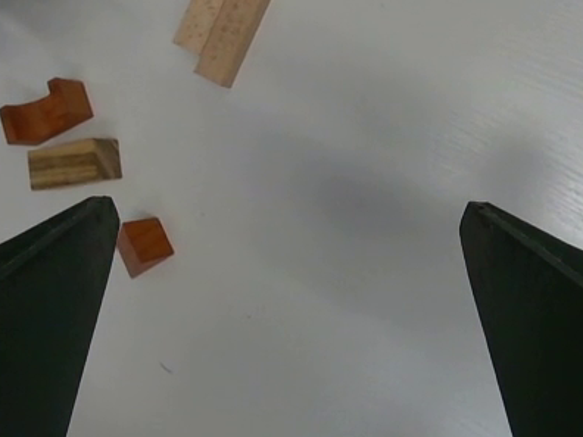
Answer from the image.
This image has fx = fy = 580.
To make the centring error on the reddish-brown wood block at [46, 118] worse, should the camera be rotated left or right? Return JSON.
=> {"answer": "right"}
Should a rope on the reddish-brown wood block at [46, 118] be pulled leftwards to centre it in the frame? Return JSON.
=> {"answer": "no"}
